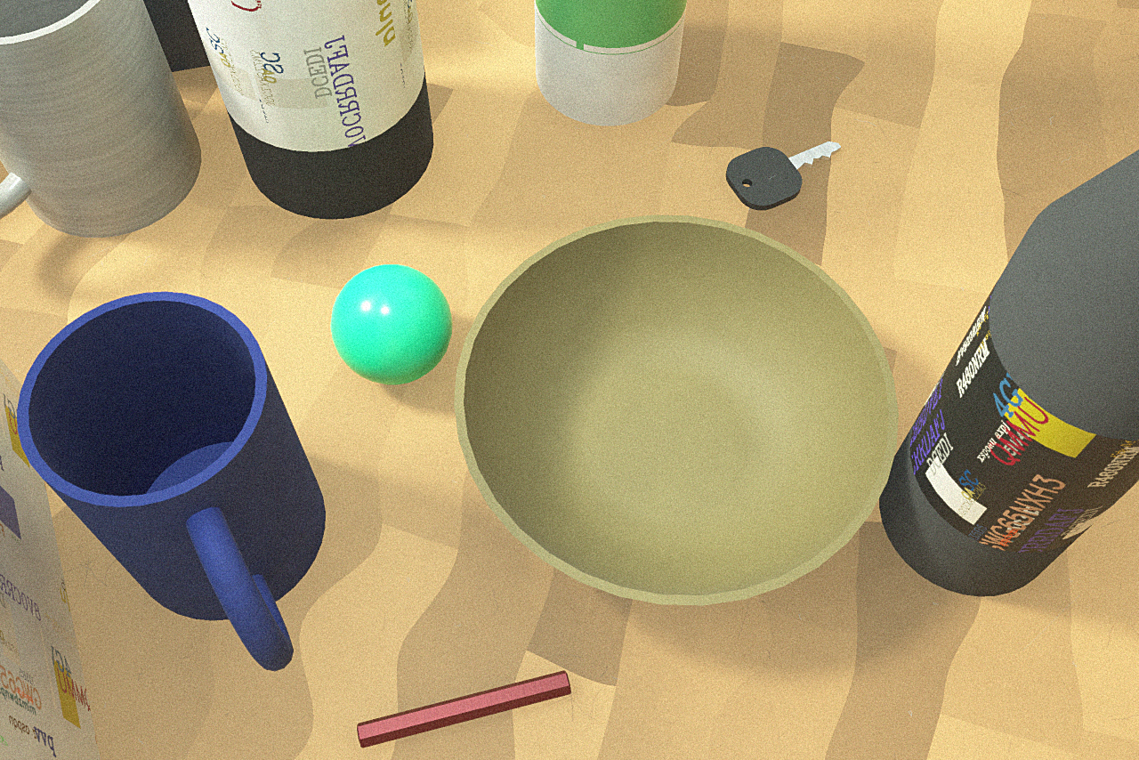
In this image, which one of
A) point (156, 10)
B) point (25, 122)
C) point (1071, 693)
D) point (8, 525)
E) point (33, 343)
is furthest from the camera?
point (156, 10)

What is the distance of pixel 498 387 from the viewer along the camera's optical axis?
391mm

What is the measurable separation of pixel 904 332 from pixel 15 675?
1.025 feet

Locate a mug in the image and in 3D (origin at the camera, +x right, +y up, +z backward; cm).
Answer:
[158, 429], at (-13.3, -1.6, -37.8)

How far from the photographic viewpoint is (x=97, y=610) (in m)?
0.38

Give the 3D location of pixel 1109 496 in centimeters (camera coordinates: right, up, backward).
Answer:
(14.5, -3.1, -31.3)

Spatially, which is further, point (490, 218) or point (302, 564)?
point (490, 218)

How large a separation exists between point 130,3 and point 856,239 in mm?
275

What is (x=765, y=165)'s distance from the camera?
465 millimetres

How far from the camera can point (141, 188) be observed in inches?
17.09

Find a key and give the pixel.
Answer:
(772, 174)

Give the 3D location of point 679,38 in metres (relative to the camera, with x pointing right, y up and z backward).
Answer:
(0.044, 0.135, -0.461)

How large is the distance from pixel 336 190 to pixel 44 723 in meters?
0.21

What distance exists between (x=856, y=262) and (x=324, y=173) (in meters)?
0.20

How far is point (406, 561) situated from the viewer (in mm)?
384

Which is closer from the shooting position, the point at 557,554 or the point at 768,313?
the point at 557,554

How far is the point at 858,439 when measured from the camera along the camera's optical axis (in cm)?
37.8

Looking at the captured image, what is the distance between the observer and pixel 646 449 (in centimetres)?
40.1

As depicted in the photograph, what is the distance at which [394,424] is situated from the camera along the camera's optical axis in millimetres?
410
